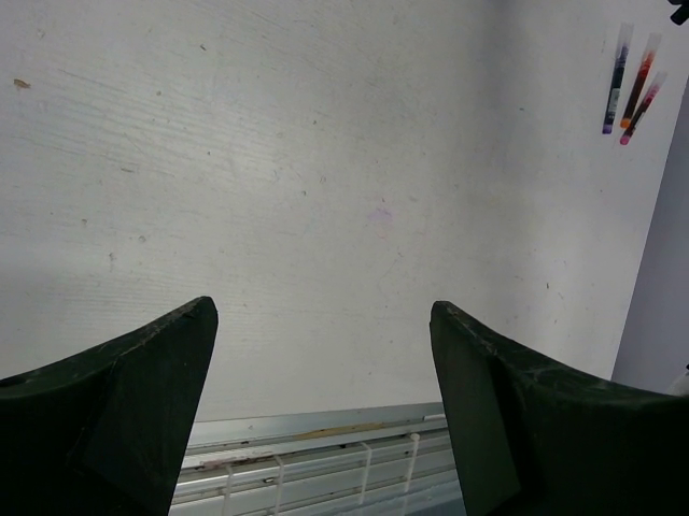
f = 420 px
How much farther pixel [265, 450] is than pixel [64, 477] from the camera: 12 inches.
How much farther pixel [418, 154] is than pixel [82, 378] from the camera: 12 inches.
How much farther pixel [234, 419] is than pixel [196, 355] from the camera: 8 inches.
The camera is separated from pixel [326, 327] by 15 inches.
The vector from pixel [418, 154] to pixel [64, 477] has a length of 15 inches.
